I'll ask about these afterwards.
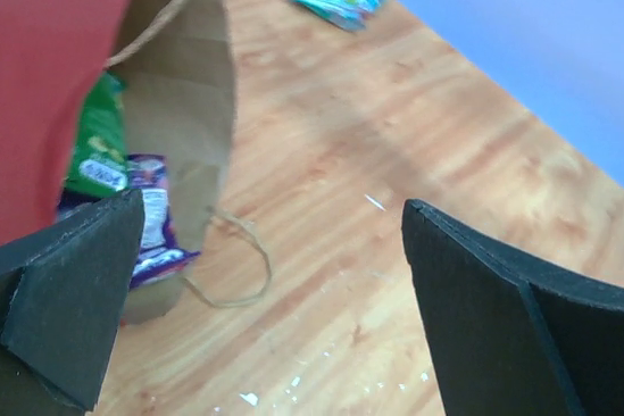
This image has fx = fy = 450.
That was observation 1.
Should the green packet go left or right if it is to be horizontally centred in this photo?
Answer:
Right.
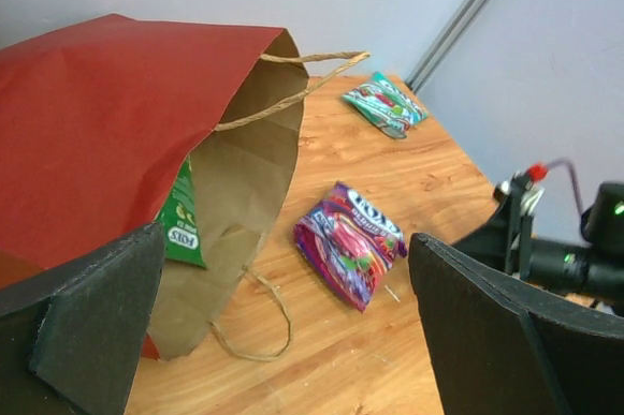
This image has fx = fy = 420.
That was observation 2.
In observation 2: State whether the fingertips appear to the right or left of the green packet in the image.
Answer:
Right.
